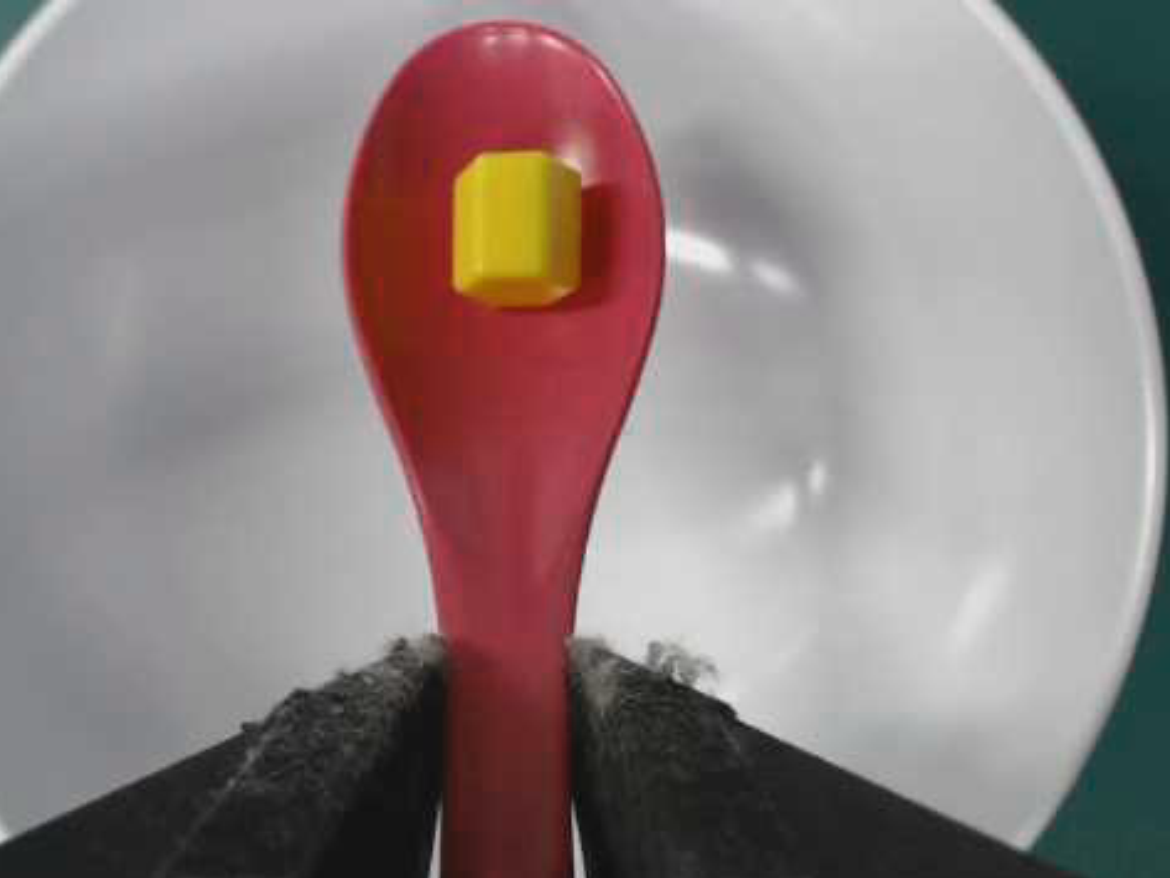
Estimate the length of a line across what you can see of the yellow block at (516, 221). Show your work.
Real size ≈ 1.6 cm
Edges: (516, 152), (516, 305)
Apparent size = 305 − 152 = 153 px
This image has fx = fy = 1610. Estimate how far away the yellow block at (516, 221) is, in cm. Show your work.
Depth = focal length × real size / apparent size = 1610 × 1.6 / 153 = 16.8 cm
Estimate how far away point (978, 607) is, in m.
0.206
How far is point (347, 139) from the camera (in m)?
0.223
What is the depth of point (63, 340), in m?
0.218
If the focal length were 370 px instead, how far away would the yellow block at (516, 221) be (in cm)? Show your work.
Depth = focal length × real size / apparent size = 370 × 1.6 / 153 = 3.9 cm
